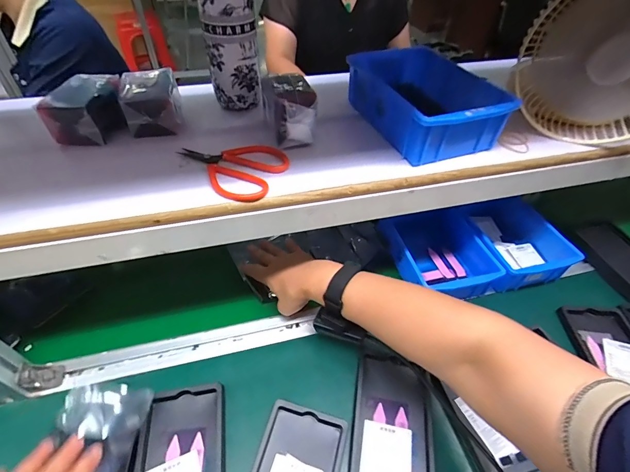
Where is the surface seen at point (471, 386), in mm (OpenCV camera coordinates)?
(142, 136, 312)

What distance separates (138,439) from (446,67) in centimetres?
59.5

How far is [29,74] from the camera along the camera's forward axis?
741mm

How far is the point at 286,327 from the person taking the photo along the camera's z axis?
514 mm

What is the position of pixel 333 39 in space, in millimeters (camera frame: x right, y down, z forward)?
(49, -527, 928)

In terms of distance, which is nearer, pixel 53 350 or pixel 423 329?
pixel 423 329

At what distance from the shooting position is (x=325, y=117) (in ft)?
1.67

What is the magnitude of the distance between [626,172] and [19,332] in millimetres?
872

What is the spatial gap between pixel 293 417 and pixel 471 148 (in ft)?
1.30

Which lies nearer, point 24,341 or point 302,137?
point 302,137

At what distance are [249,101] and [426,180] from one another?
26.4 cm

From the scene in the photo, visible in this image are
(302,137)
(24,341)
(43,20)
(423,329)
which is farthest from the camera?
(43,20)

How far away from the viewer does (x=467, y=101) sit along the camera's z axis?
1.493ft

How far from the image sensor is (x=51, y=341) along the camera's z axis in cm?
49.2

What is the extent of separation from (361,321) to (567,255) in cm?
38.5

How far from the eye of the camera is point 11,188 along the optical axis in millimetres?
370

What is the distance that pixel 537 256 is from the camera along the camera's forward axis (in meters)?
0.60

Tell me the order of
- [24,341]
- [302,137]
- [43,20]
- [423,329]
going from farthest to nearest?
[43,20]
[24,341]
[302,137]
[423,329]

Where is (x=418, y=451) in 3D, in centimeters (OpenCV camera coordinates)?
(11.9, 24.7, 39.7)

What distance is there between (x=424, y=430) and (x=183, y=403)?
29.4 centimetres

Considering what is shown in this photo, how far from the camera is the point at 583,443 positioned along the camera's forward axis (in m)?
0.23

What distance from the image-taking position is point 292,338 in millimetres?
498

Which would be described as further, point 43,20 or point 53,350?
point 43,20
